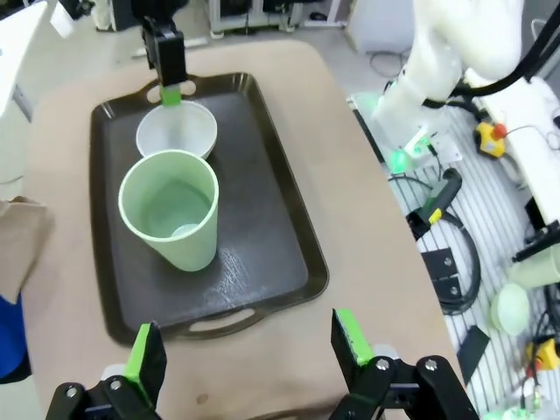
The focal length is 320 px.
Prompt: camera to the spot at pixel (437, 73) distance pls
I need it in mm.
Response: about 494 millimetres

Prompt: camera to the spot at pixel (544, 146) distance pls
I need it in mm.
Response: about 697 millimetres

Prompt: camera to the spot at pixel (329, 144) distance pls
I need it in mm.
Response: about 505 millimetres

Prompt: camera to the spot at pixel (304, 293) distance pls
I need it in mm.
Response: about 395 millimetres

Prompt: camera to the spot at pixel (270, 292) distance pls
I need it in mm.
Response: about 400 millimetres

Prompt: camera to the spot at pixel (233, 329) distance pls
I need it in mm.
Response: about 344 millimetres

